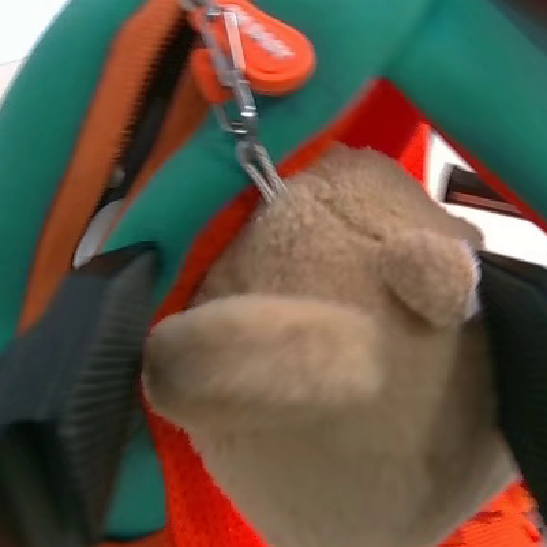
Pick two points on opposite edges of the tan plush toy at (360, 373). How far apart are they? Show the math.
Physical size: about 6.3 cm
Edges: (240, 233), (479, 512)
Size in pixels = sqrt((479 - 240)^2 + (512 - 233)^2) = 367 px
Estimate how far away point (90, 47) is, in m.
0.116
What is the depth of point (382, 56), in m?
0.097
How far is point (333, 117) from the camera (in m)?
0.096
